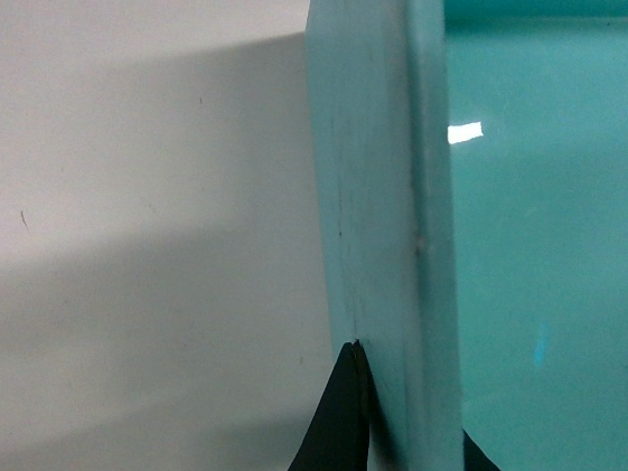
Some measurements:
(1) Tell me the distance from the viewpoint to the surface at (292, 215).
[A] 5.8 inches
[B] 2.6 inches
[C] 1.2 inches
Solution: [A] 5.8 inches
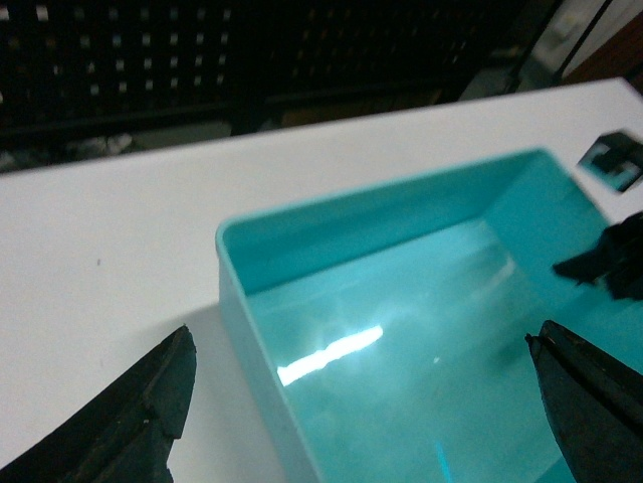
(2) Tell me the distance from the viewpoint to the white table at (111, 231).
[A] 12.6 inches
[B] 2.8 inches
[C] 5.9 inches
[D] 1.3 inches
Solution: [A] 12.6 inches
